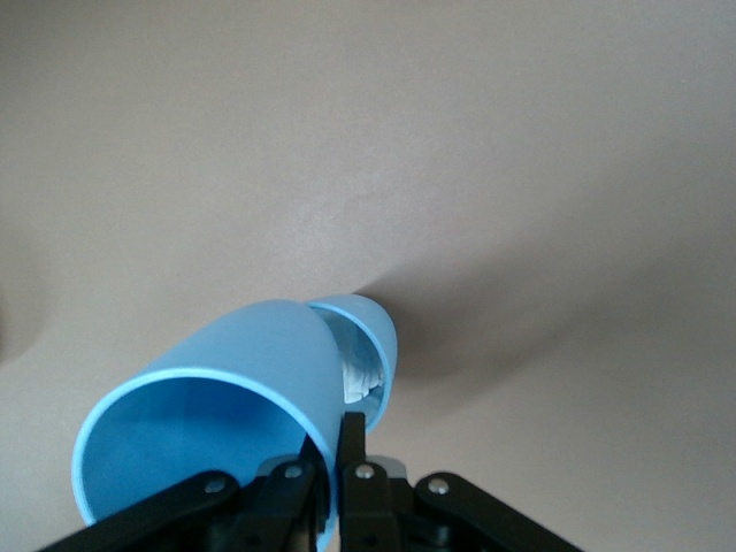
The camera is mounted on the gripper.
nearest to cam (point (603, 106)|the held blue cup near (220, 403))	The held blue cup near (220, 403)
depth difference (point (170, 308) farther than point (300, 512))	0.260 m
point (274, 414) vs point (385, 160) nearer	Point (274, 414)
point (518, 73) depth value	0.294 m
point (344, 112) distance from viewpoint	0.318 m
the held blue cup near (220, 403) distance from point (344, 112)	0.214 m
